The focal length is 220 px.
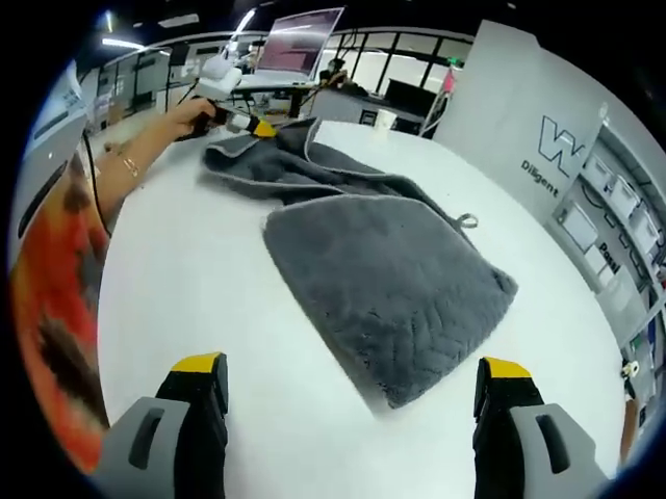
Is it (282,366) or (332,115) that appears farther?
(332,115)

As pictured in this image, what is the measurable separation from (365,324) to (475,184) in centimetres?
67.1

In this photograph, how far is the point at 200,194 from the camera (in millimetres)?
234

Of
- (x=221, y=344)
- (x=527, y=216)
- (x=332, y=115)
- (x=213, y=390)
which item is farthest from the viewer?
(x=332, y=115)

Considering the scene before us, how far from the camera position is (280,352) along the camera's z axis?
0.469 ft

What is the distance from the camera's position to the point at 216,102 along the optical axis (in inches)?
9.49

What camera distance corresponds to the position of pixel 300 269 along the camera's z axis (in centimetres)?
18.8

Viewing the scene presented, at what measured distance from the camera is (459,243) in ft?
0.867

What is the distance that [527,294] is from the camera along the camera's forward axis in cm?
27.4

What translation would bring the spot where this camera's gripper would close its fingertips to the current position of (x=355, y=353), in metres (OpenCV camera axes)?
(-0.004, 0.012, 0.017)

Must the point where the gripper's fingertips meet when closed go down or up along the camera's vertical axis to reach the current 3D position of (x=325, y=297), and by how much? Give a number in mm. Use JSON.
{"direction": "up", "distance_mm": 24}

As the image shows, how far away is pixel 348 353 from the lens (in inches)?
5.98

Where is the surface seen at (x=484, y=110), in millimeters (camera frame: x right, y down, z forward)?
(1618, -1722, 1739)

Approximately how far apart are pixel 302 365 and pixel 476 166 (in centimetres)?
284.2

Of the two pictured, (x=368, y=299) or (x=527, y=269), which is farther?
(x=527, y=269)

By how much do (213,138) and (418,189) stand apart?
439 millimetres

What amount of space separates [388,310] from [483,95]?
2.899 m

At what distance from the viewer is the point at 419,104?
257.0 cm

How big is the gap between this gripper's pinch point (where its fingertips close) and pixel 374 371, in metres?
0.025

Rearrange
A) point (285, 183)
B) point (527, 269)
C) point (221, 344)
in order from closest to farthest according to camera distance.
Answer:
point (221, 344) < point (285, 183) < point (527, 269)

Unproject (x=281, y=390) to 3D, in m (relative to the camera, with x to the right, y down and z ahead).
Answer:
(-0.043, 0.089, 0.124)

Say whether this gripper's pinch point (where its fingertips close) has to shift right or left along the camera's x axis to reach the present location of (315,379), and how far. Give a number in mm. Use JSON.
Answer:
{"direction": "left", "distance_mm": 32}

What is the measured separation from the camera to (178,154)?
300mm

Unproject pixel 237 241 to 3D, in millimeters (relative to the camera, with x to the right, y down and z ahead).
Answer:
(-107, -17, 201)

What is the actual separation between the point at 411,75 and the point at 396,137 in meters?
3.588

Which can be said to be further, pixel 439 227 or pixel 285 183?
pixel 439 227

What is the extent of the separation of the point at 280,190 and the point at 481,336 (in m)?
0.273
